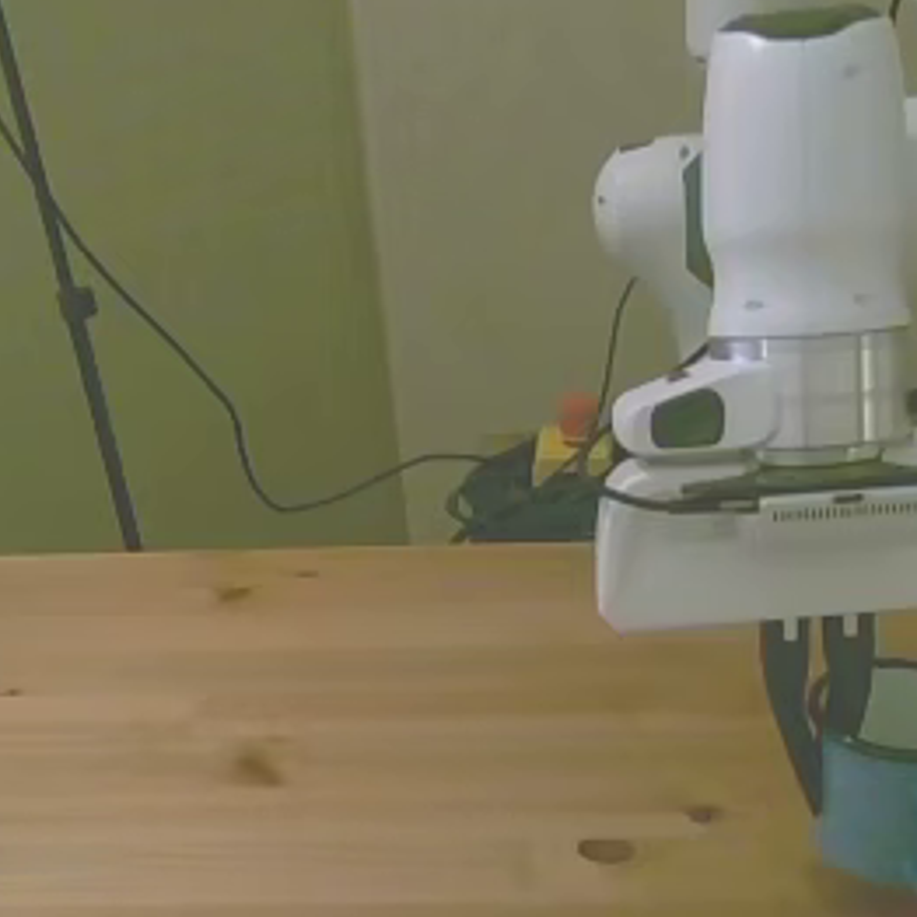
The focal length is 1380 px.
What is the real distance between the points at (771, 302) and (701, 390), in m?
0.045
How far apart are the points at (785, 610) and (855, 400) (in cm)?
10.0
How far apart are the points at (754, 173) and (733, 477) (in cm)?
12.3
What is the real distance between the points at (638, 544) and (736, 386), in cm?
8.1
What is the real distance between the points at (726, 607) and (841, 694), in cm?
7.1
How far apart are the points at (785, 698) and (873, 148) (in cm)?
23.8
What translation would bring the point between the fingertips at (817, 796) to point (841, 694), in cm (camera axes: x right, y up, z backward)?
0.6, 4.9, 2.5
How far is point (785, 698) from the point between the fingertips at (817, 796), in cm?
5.7
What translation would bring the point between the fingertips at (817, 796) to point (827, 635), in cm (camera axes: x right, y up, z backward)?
-0.2, 7.7, 3.2
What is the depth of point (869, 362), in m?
0.565
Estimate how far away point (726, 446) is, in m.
0.579
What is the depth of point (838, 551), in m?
0.609
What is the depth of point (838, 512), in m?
0.607
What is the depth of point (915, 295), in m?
0.647
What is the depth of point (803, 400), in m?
0.567
